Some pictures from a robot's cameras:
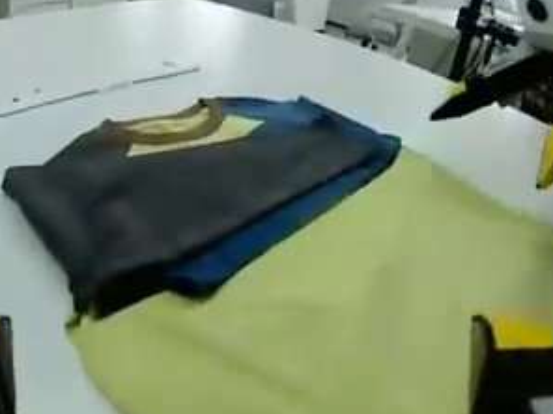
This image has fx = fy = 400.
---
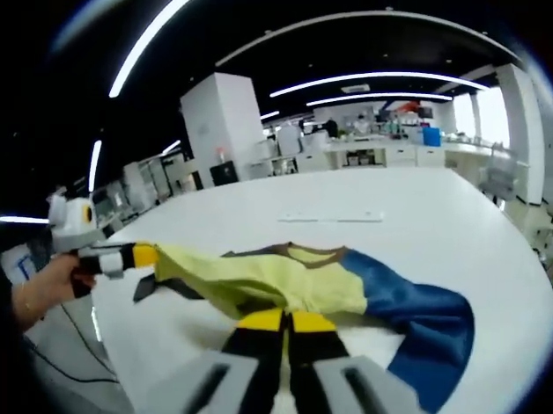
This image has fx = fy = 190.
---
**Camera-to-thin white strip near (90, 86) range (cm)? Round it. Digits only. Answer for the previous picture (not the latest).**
43

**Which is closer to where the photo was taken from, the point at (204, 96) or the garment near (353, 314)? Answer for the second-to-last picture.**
garment near (353, 314)

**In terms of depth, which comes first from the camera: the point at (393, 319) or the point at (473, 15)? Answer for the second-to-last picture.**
point at (393, 319)

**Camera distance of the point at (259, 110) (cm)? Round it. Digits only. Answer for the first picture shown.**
43

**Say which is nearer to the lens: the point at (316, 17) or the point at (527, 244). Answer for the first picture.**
point at (527, 244)

